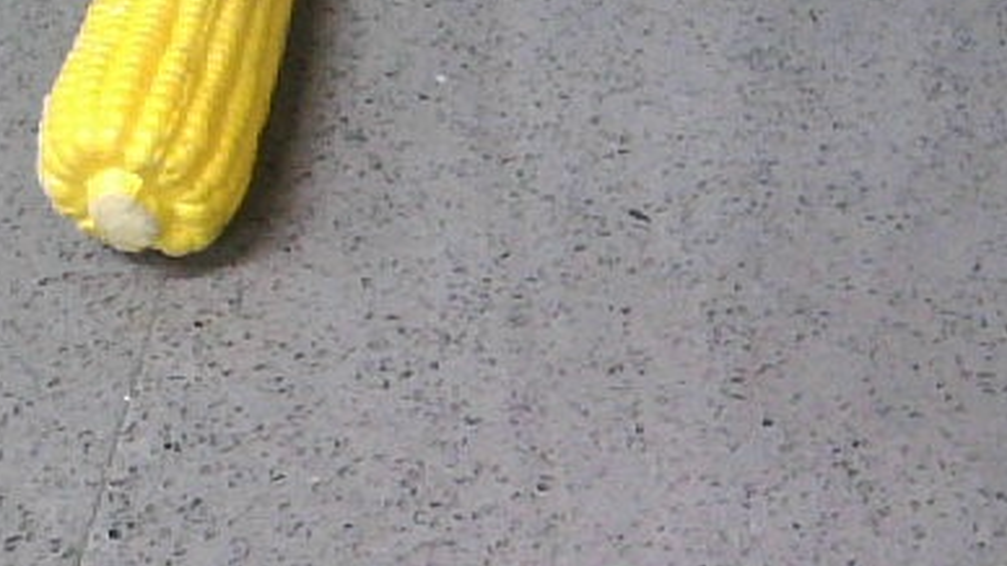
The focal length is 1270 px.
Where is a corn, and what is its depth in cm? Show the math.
Location: (154, 110)
Edge pixels: (92, 2), (280, 52)
Size in pixels = sqrt((280 - 92)**2 + (52 - 2)**2) = 195 px
True size ~ 4.9 cm
Depth = focal length * true size / size in pixels = 1270 * 4.9 / 195 = 31.9 cm
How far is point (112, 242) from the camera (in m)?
0.319
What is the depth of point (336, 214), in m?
0.346
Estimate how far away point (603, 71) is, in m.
0.377
